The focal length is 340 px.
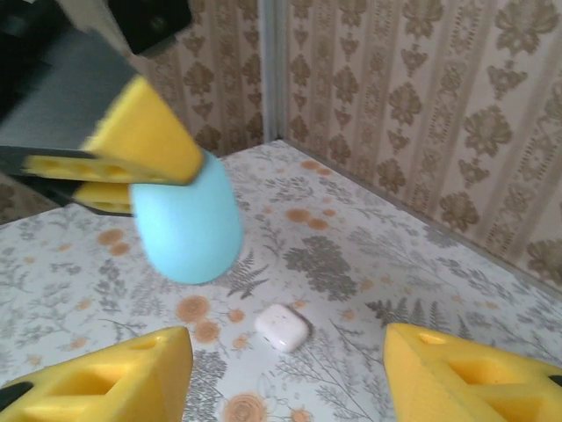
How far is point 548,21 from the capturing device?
381 millimetres

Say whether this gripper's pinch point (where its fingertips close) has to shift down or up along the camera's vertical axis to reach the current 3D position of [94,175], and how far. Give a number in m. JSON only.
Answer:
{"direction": "up", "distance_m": 0.050}

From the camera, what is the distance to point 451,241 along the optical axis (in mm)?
525

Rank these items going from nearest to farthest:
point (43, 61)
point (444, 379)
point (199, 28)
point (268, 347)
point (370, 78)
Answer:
point (444, 379) < point (43, 61) < point (268, 347) < point (370, 78) < point (199, 28)

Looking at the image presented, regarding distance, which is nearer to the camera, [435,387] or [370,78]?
[435,387]

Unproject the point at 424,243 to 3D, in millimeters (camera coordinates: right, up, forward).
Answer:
(215, -51, 522)

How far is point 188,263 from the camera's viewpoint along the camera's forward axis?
133 millimetres

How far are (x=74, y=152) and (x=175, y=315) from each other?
343 mm

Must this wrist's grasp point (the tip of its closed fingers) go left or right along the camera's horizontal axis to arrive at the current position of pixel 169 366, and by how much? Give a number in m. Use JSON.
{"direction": "left", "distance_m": 0.028}

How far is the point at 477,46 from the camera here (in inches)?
17.66

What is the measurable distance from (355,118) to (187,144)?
590mm

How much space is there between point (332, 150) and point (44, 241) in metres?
0.569

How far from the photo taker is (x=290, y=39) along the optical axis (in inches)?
29.70

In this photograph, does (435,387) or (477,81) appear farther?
(477,81)

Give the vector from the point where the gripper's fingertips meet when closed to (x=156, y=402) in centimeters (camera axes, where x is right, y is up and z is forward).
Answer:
(-2.8, -0.4, -2.2)

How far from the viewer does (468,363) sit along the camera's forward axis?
7.1 cm

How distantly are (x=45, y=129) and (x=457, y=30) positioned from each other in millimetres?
518

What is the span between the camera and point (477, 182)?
51.2 cm

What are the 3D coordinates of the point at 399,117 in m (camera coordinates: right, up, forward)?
(0.200, 0.160, 0.587)

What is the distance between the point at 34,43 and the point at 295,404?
13.44 inches

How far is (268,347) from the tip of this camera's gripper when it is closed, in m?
0.314

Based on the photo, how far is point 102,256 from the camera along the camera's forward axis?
50.9 centimetres

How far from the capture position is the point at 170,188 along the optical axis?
0.445 feet

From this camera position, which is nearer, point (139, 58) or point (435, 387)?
point (435, 387)

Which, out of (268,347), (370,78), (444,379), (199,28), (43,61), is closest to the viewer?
(444,379)

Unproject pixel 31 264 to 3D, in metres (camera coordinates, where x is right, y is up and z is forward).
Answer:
(-0.370, -0.078, 0.497)

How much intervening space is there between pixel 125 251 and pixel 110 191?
39.1cm
